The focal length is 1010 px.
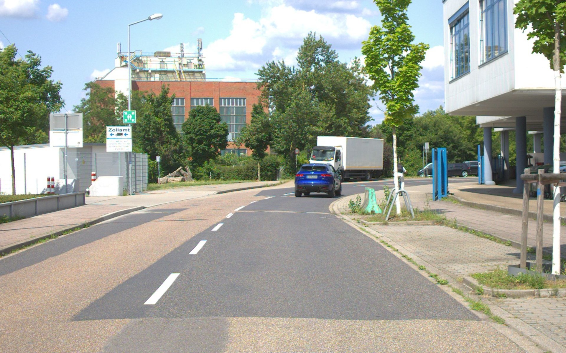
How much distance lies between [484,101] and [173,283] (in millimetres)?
36763

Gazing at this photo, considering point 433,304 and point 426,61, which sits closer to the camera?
point 433,304

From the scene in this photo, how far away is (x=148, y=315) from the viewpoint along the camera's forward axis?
31.6 ft

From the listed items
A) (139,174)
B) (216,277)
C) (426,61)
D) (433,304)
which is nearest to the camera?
(433,304)

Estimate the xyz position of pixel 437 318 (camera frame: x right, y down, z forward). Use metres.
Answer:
(1.50, 1.39, 9.67)

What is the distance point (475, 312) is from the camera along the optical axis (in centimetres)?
1038

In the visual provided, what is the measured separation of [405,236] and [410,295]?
33.0 feet

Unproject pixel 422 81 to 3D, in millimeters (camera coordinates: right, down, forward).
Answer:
(3600, -2322, 25739)

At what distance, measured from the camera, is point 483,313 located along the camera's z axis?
34.0 ft

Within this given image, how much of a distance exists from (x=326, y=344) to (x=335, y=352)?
0.44 m

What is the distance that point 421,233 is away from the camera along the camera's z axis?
72.4 ft

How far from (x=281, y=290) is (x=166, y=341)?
3739 millimetres

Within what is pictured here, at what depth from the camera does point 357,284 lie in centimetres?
1255

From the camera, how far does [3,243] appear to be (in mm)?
18381

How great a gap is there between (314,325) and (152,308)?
1932 mm

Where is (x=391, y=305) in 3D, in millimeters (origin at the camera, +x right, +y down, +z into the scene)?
(1155, 1379, 10551)

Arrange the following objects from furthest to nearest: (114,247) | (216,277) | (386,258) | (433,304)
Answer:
(114,247), (386,258), (216,277), (433,304)

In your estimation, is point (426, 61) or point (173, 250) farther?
point (426, 61)

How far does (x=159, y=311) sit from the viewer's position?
9973 mm

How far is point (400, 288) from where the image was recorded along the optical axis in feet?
39.6

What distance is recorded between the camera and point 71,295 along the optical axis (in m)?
11.3

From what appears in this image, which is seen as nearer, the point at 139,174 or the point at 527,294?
the point at 527,294

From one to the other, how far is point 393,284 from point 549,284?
1995 mm
